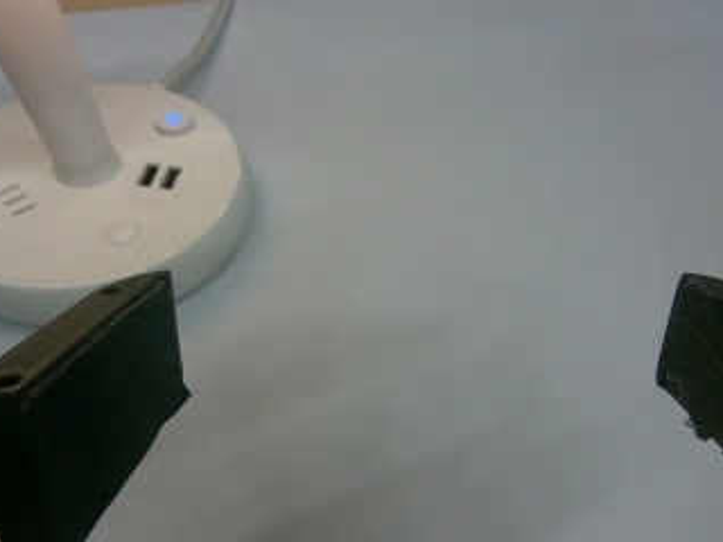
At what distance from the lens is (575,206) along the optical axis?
25.4cm

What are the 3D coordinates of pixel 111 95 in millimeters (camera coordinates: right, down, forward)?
(-112, -78, 221)

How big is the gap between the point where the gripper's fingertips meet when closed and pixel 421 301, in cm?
9.7

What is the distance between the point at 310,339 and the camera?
0.194 m

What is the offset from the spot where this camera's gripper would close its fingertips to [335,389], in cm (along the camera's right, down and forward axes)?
(-2.2, 3.7, 6.9)

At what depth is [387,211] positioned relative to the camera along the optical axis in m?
0.238

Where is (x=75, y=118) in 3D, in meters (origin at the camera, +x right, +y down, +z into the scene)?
(-0.097, -0.052, 0.168)

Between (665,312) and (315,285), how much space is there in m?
0.159

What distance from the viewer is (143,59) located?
0.948 ft

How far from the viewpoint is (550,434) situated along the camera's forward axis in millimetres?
180

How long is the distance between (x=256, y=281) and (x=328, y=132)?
105 millimetres

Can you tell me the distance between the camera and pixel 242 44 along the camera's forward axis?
31.1 centimetres

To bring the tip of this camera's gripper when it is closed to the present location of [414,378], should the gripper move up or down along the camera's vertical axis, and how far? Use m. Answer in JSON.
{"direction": "down", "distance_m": 0.034}

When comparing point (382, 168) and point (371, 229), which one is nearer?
point (371, 229)

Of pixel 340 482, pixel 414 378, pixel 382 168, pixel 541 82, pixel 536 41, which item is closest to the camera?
pixel 340 482

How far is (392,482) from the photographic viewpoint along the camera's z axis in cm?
16.5

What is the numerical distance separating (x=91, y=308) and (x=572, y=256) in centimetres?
21.3

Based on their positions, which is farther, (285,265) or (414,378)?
(285,265)

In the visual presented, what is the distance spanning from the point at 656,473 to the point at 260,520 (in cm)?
14.1

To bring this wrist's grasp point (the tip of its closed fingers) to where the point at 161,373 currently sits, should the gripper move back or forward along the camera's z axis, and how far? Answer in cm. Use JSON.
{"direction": "back", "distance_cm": 2.8}

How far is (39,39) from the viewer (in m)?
0.146

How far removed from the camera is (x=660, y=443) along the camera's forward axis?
0.598 ft

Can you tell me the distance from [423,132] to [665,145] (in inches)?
5.99

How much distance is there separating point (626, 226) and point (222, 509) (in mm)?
226

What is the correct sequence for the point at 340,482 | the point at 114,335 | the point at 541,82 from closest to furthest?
the point at 114,335 → the point at 340,482 → the point at 541,82

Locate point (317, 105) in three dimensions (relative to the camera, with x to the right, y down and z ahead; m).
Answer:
(-0.025, -0.095, 0.281)

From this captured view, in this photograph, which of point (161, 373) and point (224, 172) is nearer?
point (161, 373)
